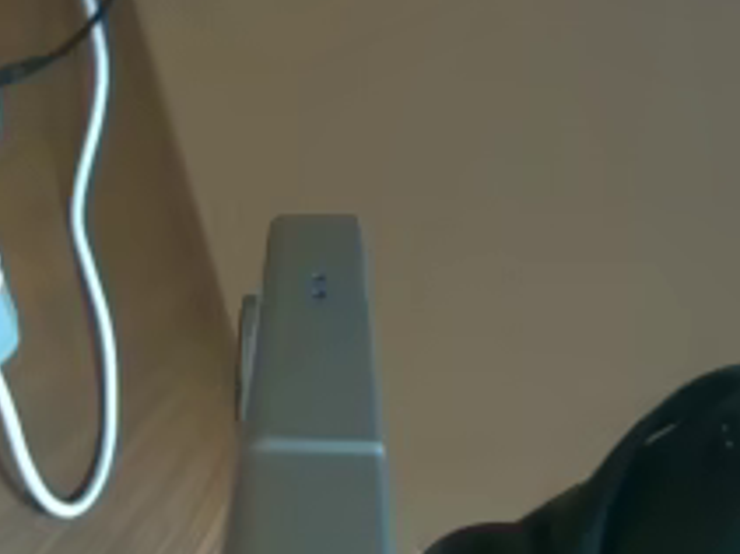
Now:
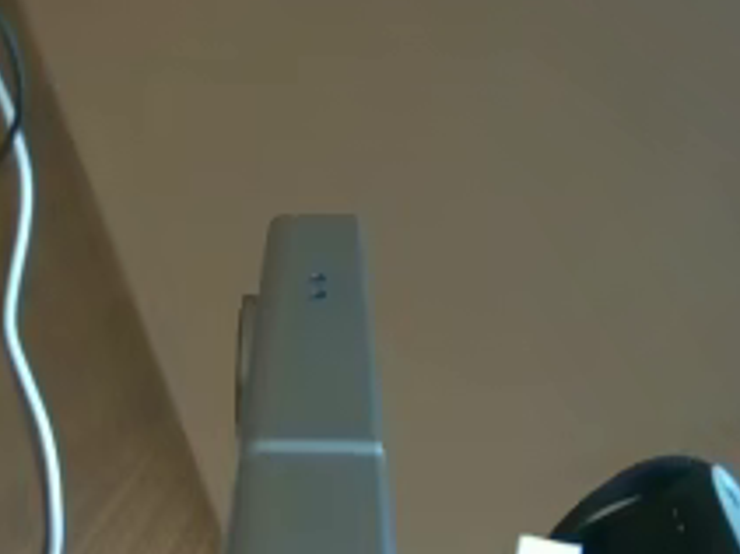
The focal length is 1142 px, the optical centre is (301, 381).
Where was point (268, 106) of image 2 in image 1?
[349, 15]
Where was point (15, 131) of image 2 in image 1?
[96, 21]
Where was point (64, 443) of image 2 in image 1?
[122, 339]
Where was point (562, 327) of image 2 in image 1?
[632, 265]
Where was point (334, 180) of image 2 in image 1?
[411, 96]
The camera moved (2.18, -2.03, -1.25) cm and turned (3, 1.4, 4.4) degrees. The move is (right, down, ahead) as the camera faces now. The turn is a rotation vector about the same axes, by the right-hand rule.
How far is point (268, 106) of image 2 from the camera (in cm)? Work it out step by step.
Same point in image 1: (349, 15)
Lens distortion: small
Corrected for the turn = (349, 15) rotated by (-3, -1.4, -4.4) degrees = (295, 79)
Disparity in x = 295 − 268 = 27 px
Pixels from centre = 295 − 301 = -6 px
Depth = (focal length × move right − pixels from centre × move ahead) ÷ disparity = (1142 × 2.18 − (-6) × (-1.25)) ÷ 27 = (2489.56 − 7.5) ÷ 27 = 2482.06 ÷ 27 = 91.9 cm
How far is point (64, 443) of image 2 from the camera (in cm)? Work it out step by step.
Same point in image 1: (122, 339)
Lens distortion: small
Corrected for the turn = (122, 339) rotated by (-3, -1.4, -4.4) degrees = (93, 414)
Disparity in x = 93 − 64 = 29 px
Pixels from centre = 93 − 301 = -208 px
Depth = (focal length × move right − pixels from centre × move ahead) ÷ disparity = (1142 × 2.18 − (-208) × (-1.25)) ÷ 29 = (2489.56 − 260) ÷ 29 = 2229.56 ÷ 29 = 76.9 cm
